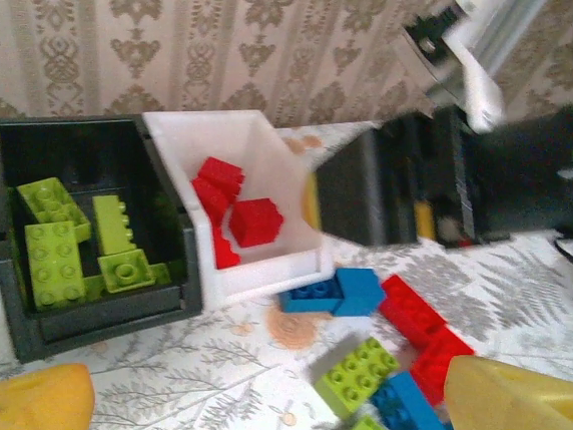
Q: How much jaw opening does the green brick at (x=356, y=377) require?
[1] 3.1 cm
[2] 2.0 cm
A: [1] 3.1 cm
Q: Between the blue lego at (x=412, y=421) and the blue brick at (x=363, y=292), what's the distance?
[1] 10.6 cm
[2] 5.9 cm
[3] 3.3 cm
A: [1] 10.6 cm
